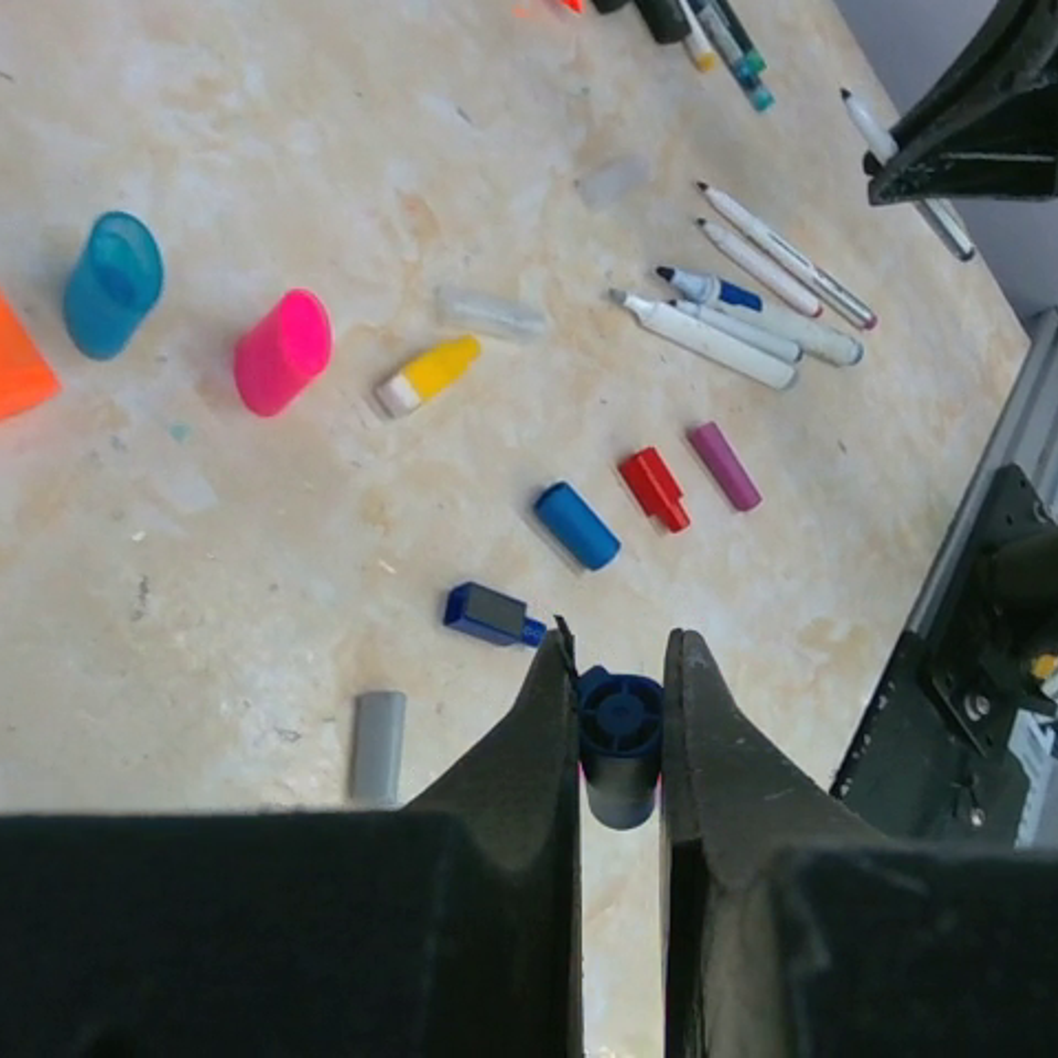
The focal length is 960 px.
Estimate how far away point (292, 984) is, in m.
0.03
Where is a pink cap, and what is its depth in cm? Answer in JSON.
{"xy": [283, 351], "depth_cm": 25.3}
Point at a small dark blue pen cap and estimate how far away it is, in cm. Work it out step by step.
Location: (560, 508)
Edge pixels: (544, 491), (608, 561)
Size in the image = sqrt((608 - 544)^2 + (561 - 491)^2) = 95 px
True size ≈ 3.3 cm
Depth = focal length * true size / size in the image = 960 * 3.3 / 95 = 33.3 cm
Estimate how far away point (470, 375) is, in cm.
33.1
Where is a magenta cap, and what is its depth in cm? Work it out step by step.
Location: (710, 441)
Edge pixels: (699, 425), (751, 510)
Size in the image = sqrt((751 - 699)^2 + (510 - 425)^2) = 100 px
True size ≈ 4.2 cm
Depth = focal length * true size / size in the image = 960 * 4.2 / 100 = 40.3 cm
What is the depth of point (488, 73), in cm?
37.9
